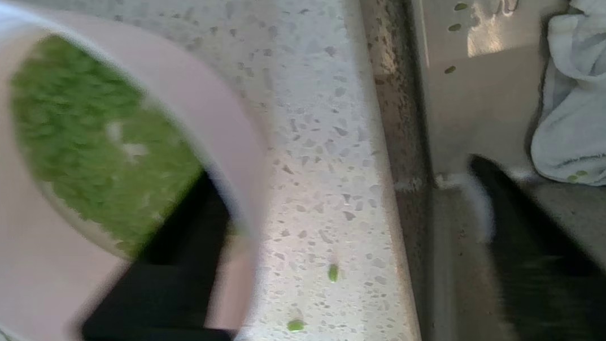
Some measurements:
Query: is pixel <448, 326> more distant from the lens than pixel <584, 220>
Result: no
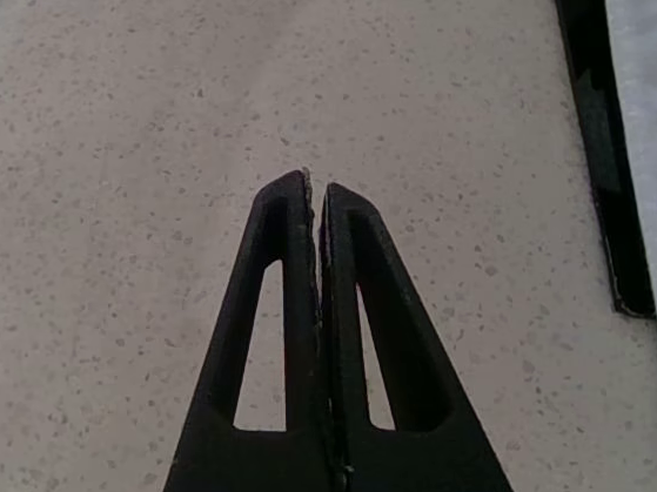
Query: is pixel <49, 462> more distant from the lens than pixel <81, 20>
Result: no
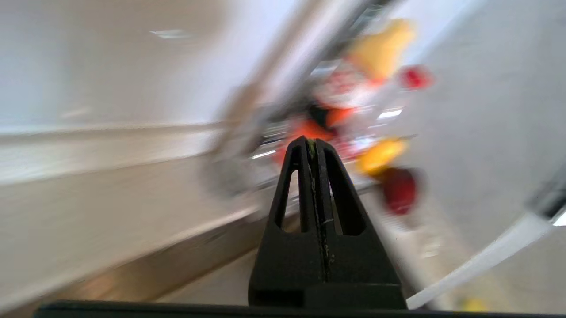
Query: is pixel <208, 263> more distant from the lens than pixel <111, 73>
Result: yes
